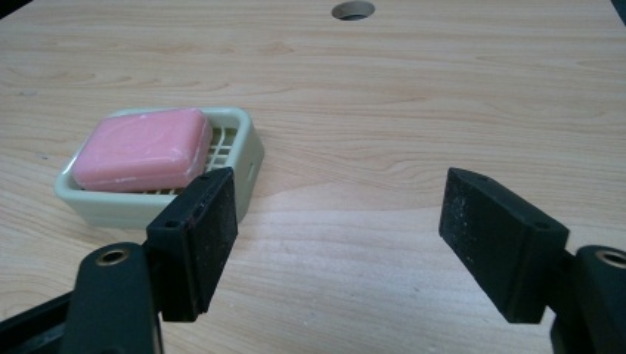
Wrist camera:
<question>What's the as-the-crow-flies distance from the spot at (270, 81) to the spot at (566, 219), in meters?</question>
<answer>0.245</answer>
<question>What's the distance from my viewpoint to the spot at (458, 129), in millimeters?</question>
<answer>233</answer>
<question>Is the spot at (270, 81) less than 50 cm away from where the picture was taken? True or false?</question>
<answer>True</answer>
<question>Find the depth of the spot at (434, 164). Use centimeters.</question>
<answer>21.5</answer>
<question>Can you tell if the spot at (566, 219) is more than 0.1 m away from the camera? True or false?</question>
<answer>True</answer>
